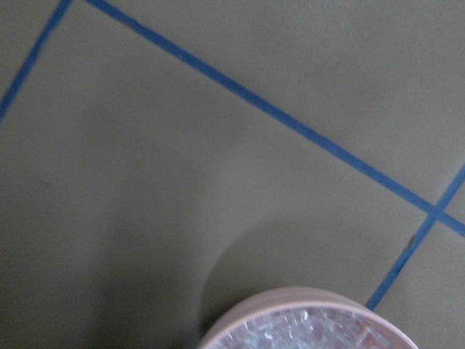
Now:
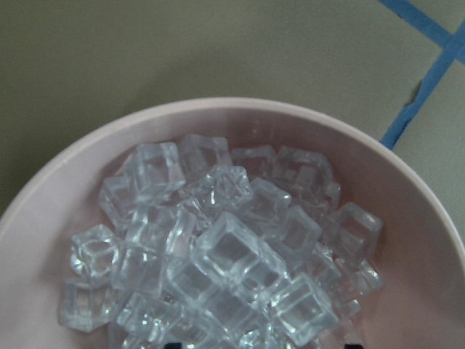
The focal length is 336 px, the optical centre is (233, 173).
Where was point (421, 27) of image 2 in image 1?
[413, 202]
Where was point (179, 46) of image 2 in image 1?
[259, 217]
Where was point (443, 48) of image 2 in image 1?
[428, 214]
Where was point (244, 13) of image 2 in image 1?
[300, 196]
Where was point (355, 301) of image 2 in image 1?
out of view
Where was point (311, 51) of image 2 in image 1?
[342, 218]
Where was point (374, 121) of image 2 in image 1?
[384, 260]
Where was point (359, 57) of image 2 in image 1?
[373, 221]
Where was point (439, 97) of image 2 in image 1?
[427, 244]
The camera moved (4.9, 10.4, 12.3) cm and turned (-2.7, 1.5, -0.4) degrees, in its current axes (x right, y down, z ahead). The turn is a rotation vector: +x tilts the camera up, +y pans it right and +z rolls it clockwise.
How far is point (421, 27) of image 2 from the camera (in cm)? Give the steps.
Same point in image 1: (413, 202)
Lens distortion: small
Corrected for the turn = (413, 202) rotated by (2.7, -1.5, 0.4) degrees = (401, 187)
Parallax in y = 187 - 27 = 160 px
Pixels from centre = 187 - 173 = 14 px
Depth = (focal length × move down - pixels from centre × move ahead) / parallax = (336 × 10.4 - 14 × 12.3) / 160 = (3494.4 - 172.2) / 160 = 3322.2 / 160 = 20.8 cm
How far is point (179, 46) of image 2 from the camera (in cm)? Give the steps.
Same point in image 1: (259, 217)
Lens distortion: small
Corrected for the turn = (259, 217) rotated by (2.7, -1.5, 0.4) degrees = (250, 201)
Parallax in y = 201 - 46 = 155 px
Pixels from centre = 201 - 173 = 28 px
Depth = (focal length × move down - pixels from centre × move ahead) / parallax = (336 × 10.4 - 28 × 12.3) / 155 = (3494.4 - 344.4) / 155 = 3150 / 155 = 20.3 cm
